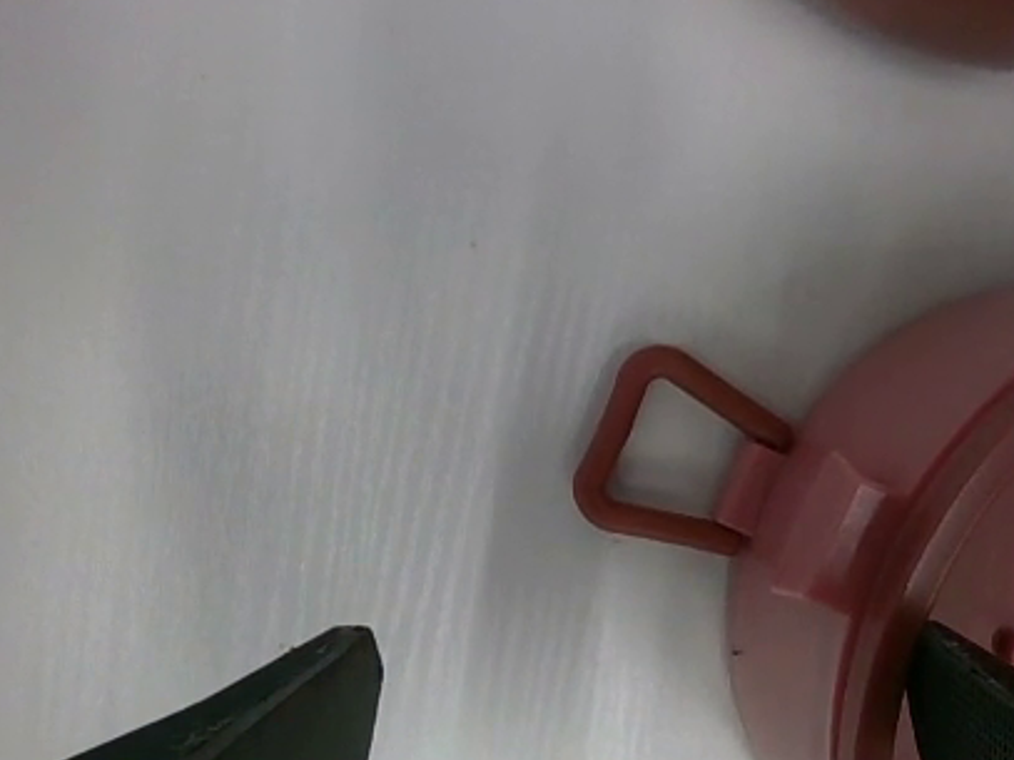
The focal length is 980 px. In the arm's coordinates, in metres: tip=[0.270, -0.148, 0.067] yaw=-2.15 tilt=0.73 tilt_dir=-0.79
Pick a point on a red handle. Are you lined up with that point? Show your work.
Red handle: pixel (621, 517)
Spot straight below the gripper: (585, 573)
Gap right in the picture ≈ 0.008 m
Gap up in the picture ≈ 0.012 m
Picture right, in the arm's axes = (cos(yaw), sin(yaw)) = (cos(-2.15), sin(-2.15)) = (-0.547, -0.837)
Picture up, in the arm's axes = (-sin(yaw), cos(yaw)) = (0.837, -0.547)
Move = gap right · picture right + gap up · picture up = 0.008 · (-0.547, -0.837) + 0.012 · (0.837, -0.547) = (0.006, -0.013) m
Target = tip + move = (0.270, -0.148) + (0.006, -0.013) = (0.276, -0.161) m
Distance to move = √(0.006² + (-0.013)²) = 0.014 m
Lined up (within 0.02 m)? 0.014 < 0.02, so yes
